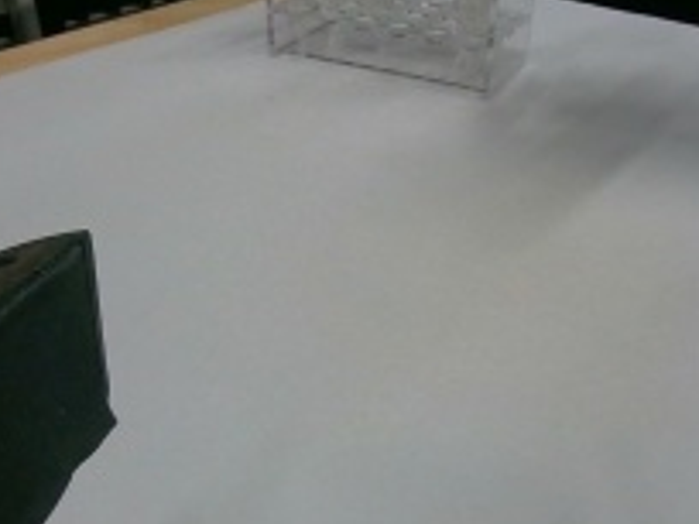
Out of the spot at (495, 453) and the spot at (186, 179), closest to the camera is the spot at (495, 453).
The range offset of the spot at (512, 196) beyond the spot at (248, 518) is 14.2 centimetres.
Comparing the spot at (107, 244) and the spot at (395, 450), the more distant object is the spot at (107, 244).
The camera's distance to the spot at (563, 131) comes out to 40.4 centimetres.
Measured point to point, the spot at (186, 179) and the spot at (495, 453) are 20.7 centimetres apart.
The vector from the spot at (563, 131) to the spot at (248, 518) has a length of 28.5 centimetres.
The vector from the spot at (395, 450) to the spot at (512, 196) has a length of 16.3 centimetres.
